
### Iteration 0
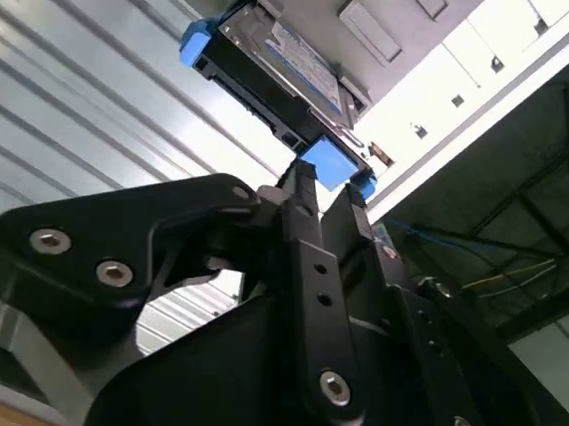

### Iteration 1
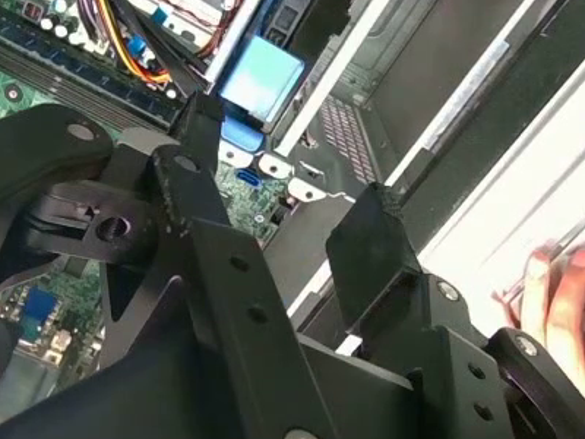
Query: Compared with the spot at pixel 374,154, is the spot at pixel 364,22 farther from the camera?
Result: No
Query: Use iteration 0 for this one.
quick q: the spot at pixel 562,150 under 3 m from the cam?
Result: Yes
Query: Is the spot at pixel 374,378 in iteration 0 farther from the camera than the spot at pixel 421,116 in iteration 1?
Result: No
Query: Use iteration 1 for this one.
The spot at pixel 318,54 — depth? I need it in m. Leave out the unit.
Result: 0.21
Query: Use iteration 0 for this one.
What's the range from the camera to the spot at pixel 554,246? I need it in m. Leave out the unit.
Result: 1.39
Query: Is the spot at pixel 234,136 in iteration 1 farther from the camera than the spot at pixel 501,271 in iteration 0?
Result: No
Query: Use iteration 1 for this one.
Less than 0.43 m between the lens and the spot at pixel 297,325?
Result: Yes
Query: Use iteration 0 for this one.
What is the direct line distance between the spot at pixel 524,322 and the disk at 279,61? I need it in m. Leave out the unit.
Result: 1.71
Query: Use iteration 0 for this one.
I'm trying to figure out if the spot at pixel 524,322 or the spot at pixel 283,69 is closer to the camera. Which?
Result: spot at pixel 283,69
